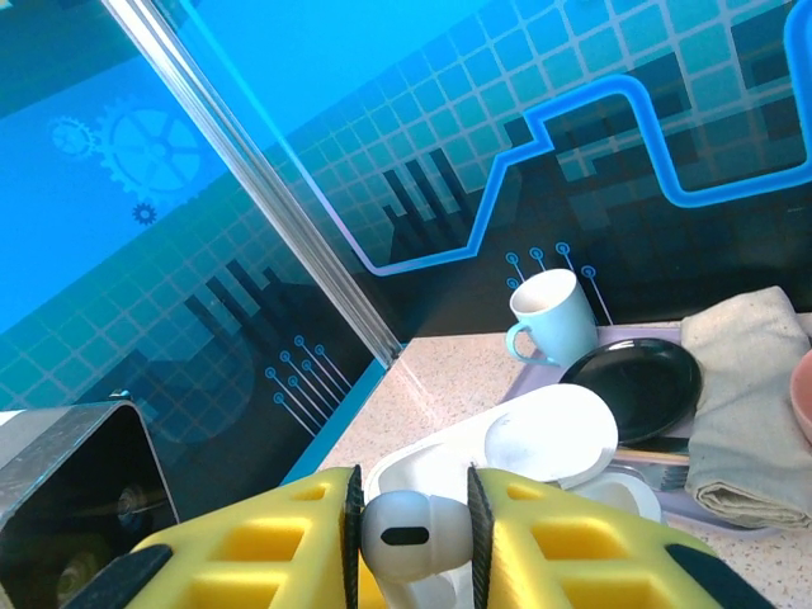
Horizontally, is the gripper to the left or right of the towel located at (749,447) in the frame?
=> Left.
Look at the towel located at (749,447). Is the white earbud closer to the camera than that, or farther?
=> Closer.
When the white earbud is moved to the towel located at (749,447), does it go right or left in the photo?
=> Right.
